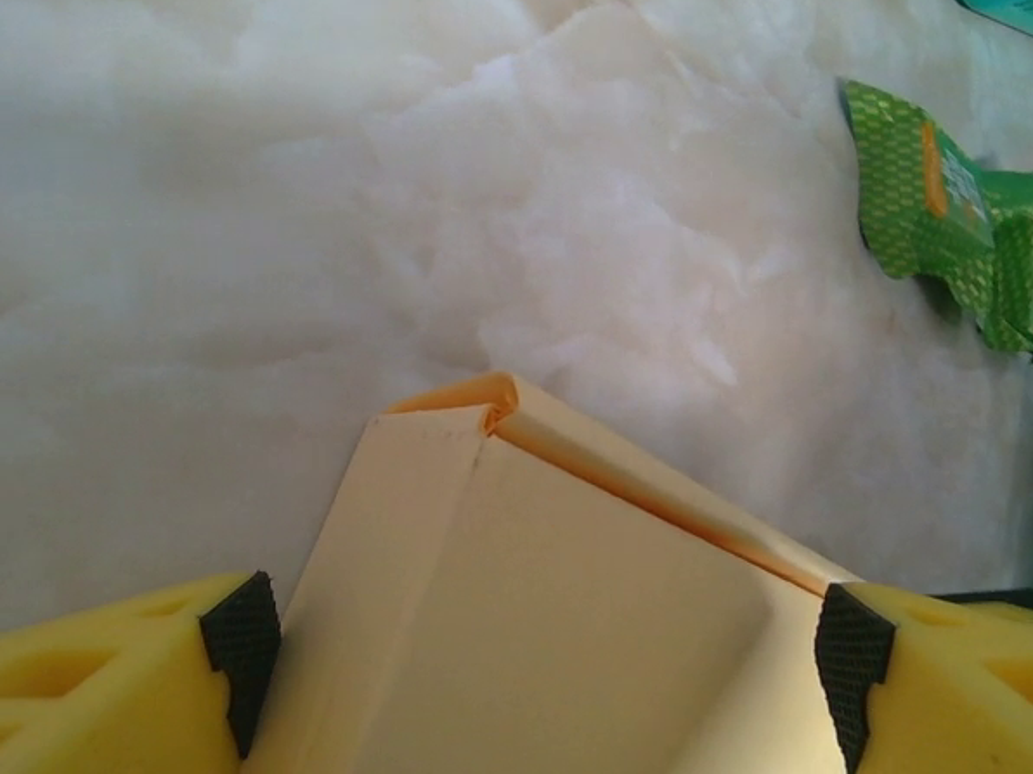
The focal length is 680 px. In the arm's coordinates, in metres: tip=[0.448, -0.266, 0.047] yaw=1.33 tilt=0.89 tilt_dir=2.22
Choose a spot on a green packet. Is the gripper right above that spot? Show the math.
Green packet: pixel (961, 229)
Going straight down, the gripper lands at: (548, 612)
Error right in the picture ≈ 0.160 m
Error up in the picture ≈ 0.097 m
Picture right, in the arm's axes = (cos(yaw), sin(yaw)) = (cos(1.33), sin(1.33)) = (0.238, 0.971)
Picture up, in the arm's axes = (-sin(yaw), cos(yaw)) = (-0.971, 0.238)
Move = error right × picture right + error up × picture up = 0.160 × (0.238, 0.971) + 0.097 × (-0.971, 0.238) = (-0.056, 0.178) m
Target = tip + move = (0.448, -0.266) + (-0.056, 0.178) = (0.392, -0.088) m
Length of the move = √((-0.056)² + 0.178²) = 0.187 m
Lined up (within 0.02 m)? 0.187 ≥ 0.02, so no
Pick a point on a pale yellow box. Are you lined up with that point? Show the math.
Pale yellow box: pixel (555, 620)
Going straight down, the gripper lands at: (548, 612)
Error right in the picture ≈ -0.008 m
Error up in the picture ≈ 0.001 m
Picture right, in the arm's axes = (cos(yaw), sin(yaw)) = (cos(1.33), sin(1.33)) = (0.238, 0.971)
Picture up, in the arm's axes = (-sin(yaw), cos(yaw)) = (-0.971, 0.238)
Move = error right × picture right + error up × picture up = -0.008 × (0.238, 0.971) + 0.001 × (-0.971, 0.238) = (-0.003, -0.008) m
Target = tip + move = (0.448, -0.266) + (-0.003, -0.008) = (0.445, -0.274) m
Length of the move = √((-0.003)² + (-0.008)²) = 0.009 m
Lined up (within 0.02 m)? 0.009 < 0.02, so yes
